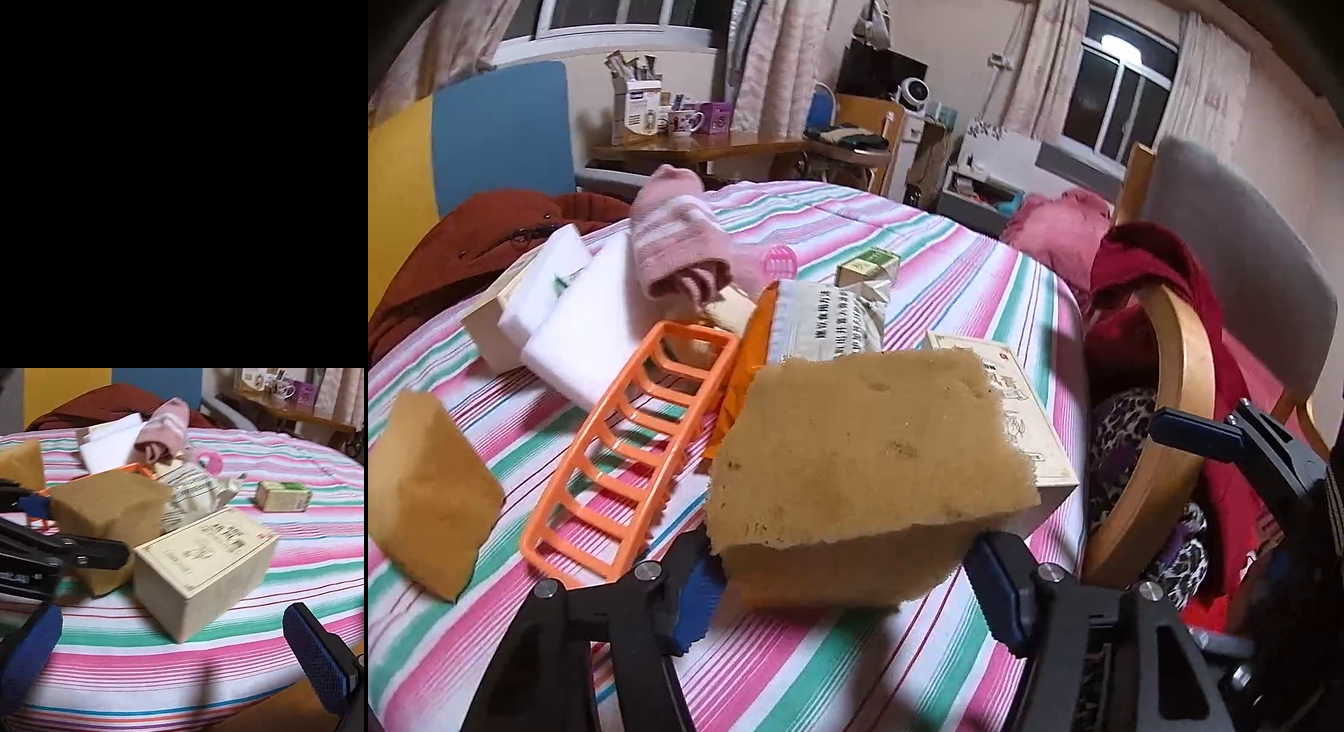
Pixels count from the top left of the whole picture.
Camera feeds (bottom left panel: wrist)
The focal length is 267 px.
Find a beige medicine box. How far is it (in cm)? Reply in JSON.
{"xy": [203, 563], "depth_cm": 16.1}
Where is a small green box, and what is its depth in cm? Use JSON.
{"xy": [282, 496], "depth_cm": 30.9}
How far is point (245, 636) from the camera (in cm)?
17.6
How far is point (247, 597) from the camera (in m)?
0.205
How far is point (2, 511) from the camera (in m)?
0.173
